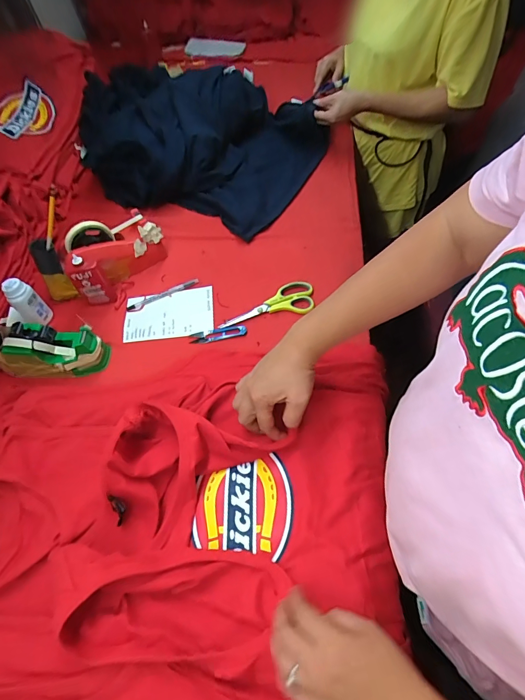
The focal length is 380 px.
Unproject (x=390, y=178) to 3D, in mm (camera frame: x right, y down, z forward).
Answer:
(357, -479, 1058)

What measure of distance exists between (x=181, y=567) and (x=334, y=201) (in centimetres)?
76.6

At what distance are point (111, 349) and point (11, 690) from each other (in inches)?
17.82

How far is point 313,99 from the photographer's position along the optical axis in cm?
90.9

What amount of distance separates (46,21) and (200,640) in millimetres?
1937

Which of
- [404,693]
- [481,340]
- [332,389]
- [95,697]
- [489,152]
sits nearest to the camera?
[481,340]

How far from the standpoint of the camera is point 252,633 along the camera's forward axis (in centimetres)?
42.6

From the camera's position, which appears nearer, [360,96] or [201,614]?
[201,614]

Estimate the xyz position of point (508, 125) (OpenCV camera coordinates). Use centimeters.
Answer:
(58.1, -53.1, 89.8)

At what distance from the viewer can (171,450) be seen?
0.542 m

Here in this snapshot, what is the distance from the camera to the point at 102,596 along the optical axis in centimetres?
45.4

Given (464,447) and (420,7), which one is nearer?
(464,447)

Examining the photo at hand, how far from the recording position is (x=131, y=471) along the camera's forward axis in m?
0.499

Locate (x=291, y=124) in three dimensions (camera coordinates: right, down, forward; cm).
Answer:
(7.2, -55.7, 94.0)

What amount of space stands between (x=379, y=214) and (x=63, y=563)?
3.803ft

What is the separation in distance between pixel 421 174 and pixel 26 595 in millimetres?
1221

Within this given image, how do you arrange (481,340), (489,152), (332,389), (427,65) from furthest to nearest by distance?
1. (489,152)
2. (427,65)
3. (332,389)
4. (481,340)

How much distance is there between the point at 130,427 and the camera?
1.664ft

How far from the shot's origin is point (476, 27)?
29.67 inches

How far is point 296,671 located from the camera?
1.171ft

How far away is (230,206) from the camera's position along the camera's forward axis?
855mm

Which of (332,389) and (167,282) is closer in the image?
(332,389)

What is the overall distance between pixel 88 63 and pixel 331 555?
123.5 centimetres
